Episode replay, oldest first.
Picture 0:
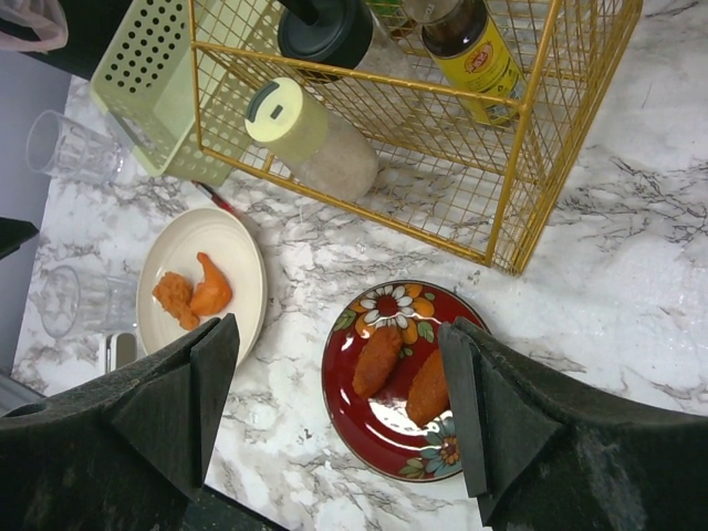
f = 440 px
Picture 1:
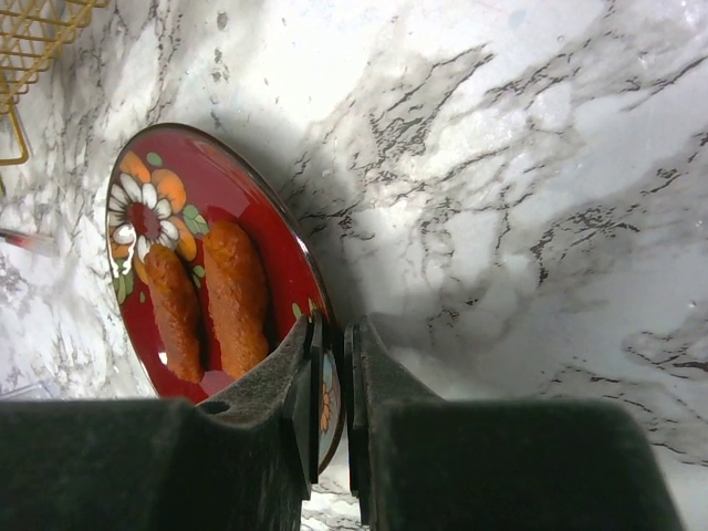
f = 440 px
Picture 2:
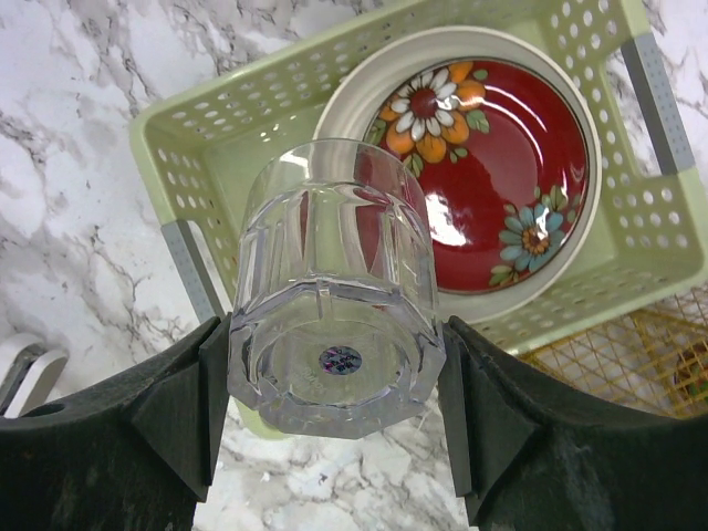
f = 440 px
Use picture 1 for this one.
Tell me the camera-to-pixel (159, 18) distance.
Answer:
17.5 cm
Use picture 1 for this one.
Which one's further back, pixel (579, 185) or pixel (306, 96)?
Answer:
Pixel (306, 96)
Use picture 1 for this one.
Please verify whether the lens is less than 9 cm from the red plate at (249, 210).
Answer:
No
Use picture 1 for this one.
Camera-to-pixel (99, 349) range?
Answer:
32.9 cm
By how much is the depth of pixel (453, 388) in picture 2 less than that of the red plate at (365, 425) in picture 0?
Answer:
25.3 cm
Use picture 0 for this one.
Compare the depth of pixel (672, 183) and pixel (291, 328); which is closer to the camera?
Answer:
Pixel (672, 183)
